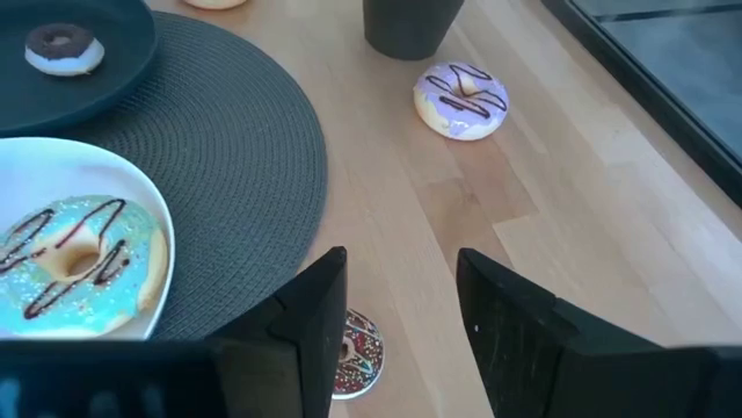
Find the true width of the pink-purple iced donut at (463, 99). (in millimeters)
81 mm
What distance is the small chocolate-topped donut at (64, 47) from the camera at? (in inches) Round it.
11 in
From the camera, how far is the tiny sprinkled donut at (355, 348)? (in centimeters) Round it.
21 cm
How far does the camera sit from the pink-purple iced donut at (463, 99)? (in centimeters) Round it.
32 cm
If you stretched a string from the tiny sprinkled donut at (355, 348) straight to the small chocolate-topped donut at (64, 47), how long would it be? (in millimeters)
320 mm
